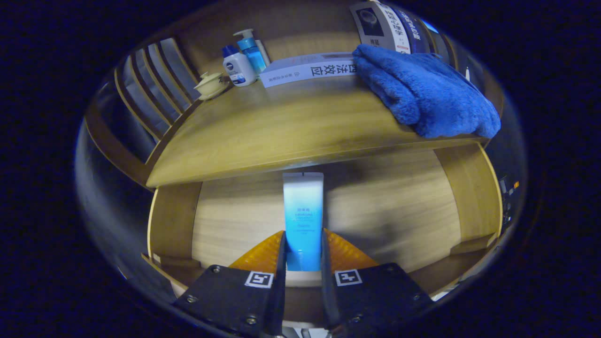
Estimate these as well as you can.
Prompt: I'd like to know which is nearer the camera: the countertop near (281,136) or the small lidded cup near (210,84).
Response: The countertop.

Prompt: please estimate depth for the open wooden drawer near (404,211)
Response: About 174 millimeters.

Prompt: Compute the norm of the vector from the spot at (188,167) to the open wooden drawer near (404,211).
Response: About 286 millimeters.

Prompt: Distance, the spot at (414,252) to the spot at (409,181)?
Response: About 121 millimeters.

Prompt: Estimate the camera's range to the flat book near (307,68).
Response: About 190 millimeters.

